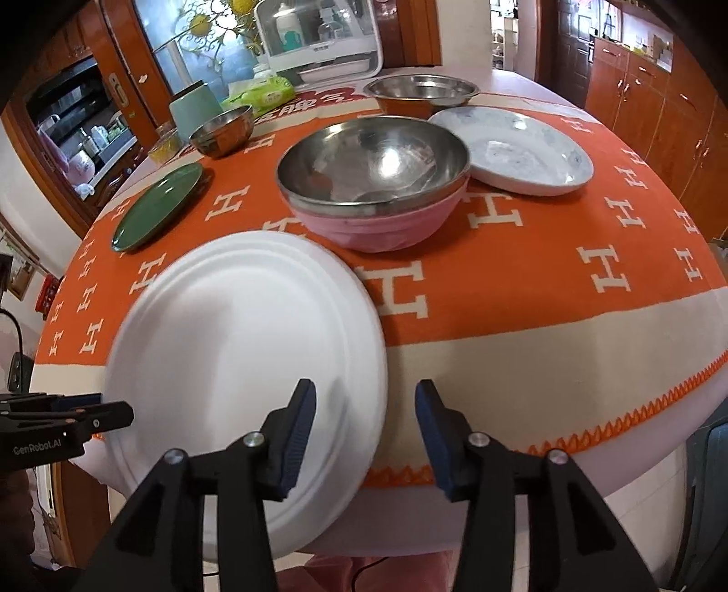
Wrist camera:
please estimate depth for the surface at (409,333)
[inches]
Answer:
approx. 6.2 inches
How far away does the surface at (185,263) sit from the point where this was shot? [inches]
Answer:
approx. 7.7 inches
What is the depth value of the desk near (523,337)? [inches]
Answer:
approx. 5.7 inches
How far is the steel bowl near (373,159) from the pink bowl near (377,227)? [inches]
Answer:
approx. 3.3 inches
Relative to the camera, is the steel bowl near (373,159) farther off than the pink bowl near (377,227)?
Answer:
yes
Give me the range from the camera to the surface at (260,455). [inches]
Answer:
approx. 2.8 inches
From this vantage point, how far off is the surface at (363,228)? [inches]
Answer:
approx. 5.4 inches
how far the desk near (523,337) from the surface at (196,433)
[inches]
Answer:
approx. 8.3 inches
